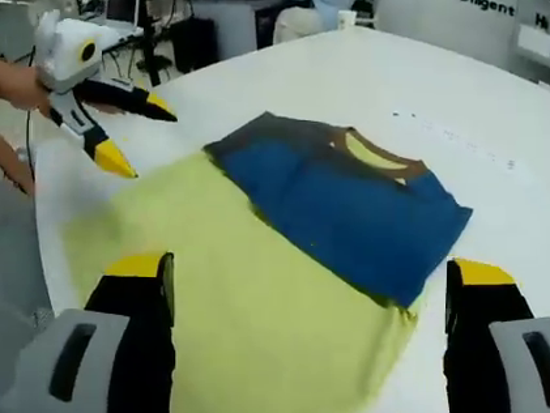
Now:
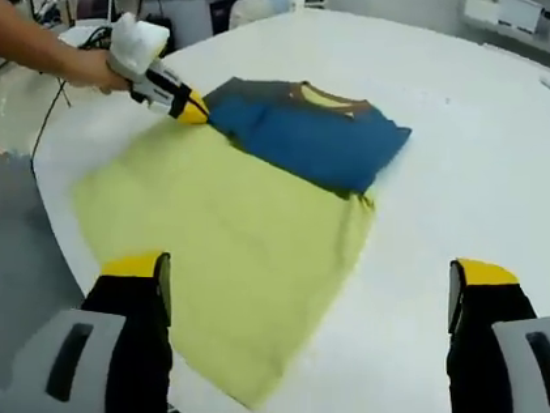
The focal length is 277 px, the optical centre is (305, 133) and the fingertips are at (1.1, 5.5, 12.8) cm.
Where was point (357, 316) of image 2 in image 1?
out of view
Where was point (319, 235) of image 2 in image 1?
[344, 352]
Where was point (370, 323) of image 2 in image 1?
out of view
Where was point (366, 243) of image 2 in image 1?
[397, 366]
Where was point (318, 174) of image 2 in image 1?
[354, 269]
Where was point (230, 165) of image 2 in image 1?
[248, 237]
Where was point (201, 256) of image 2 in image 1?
[208, 349]
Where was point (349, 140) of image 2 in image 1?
[397, 220]
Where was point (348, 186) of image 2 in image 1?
[389, 291]
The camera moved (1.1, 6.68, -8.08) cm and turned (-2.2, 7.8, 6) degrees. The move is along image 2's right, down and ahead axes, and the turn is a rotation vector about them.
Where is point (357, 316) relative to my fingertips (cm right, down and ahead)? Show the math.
Same point in image 1: out of view, so can't triangulate
Estimated depth ≈ 19.4 cm
Right of the camera ≈ 4.4 cm
Down from the camera ≈ 15.4 cm
Offset = (right, down, depth) - fingertips = (4.4, 15.4, 19.4) - (1.1, 5.5, 12.8) = (3.3, 9.9, 6.6) cm
Between the fingers? no
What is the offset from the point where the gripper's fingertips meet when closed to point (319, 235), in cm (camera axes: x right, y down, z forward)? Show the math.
Same point in image 1: (344, 352)
Lens distortion: too large to triangulate
Estimated depth ≈ 26.4 cm
Right of the camera ≈ 1.4 cm
Down from the camera ≈ 10.2 cm
Offset = (right, down, depth) - fingertips = (1.4, 10.2, 26.4) - (1.1, 5.5, 12.8) = (0.3, 4.7, 13.6) cm
Between the fingers? no
